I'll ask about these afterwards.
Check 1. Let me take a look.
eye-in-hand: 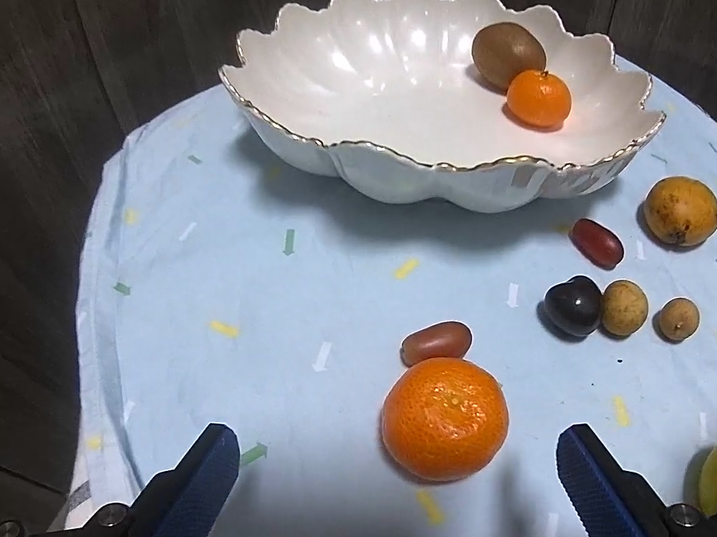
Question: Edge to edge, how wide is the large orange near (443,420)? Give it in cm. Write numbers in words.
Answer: Four centimetres.

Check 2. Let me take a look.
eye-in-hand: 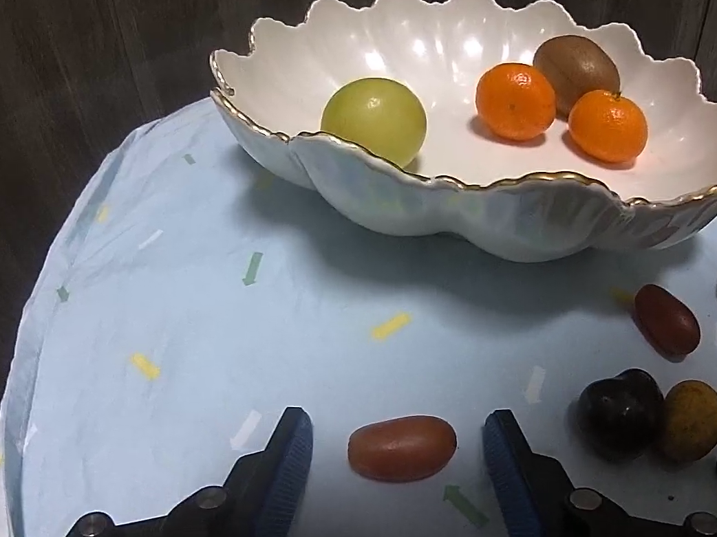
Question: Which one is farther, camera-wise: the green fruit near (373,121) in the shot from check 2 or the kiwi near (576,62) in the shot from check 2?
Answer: The kiwi.

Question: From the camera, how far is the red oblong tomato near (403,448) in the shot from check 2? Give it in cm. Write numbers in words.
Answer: Eleven centimetres.

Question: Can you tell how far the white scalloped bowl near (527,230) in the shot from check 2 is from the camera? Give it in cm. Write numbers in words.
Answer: Eleven centimetres.

